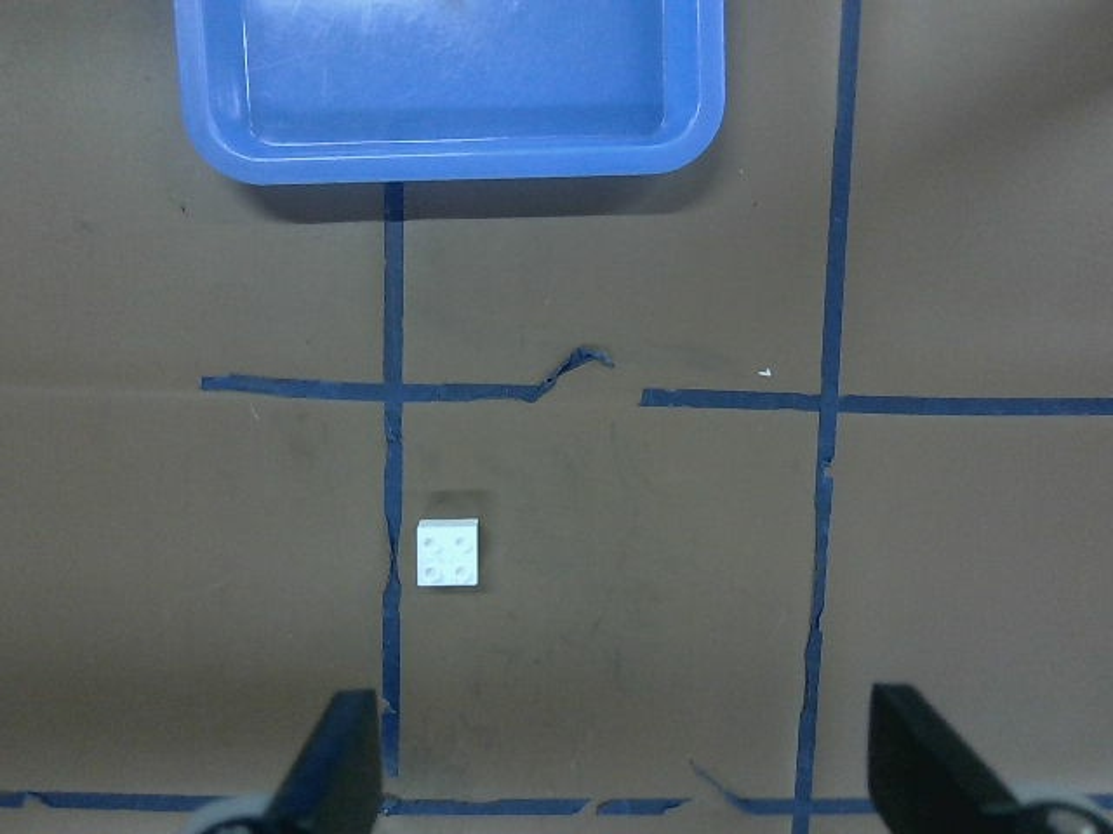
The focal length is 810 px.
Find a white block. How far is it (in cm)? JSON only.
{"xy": [446, 539], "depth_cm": 42.7}
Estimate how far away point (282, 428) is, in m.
0.436
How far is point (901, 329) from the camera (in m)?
0.445
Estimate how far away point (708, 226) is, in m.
0.436
